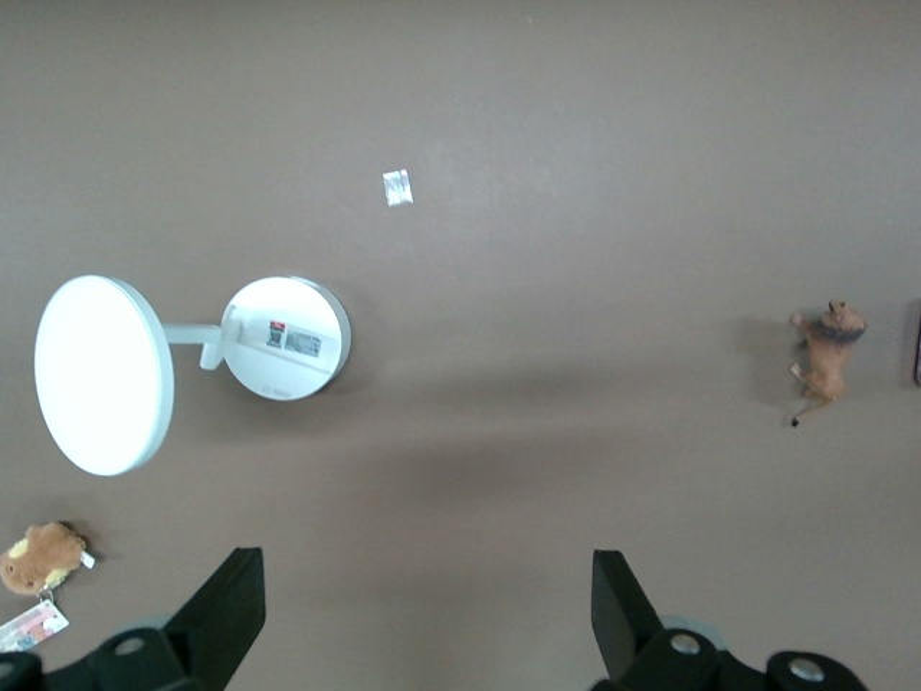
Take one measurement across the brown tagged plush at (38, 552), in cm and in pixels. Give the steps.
True span: about 6.6 cm
Endpoints: (26, 531), (58, 585)
Span in pixels = sqrt((58 - 26)^2 + (585 - 531)^2) = 63 px
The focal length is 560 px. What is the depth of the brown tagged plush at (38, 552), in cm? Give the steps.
Distance = focal length * true span / span in pixels = 560 * 6.6 / 63 = 58.7 cm
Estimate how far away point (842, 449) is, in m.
0.560
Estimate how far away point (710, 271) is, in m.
0.537
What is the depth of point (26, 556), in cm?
56.5
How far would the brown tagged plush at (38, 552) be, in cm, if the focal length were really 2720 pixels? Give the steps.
Distance = focal length * true span / span in pixels = 2720 * 6.6 / 63 = 285.0 cm
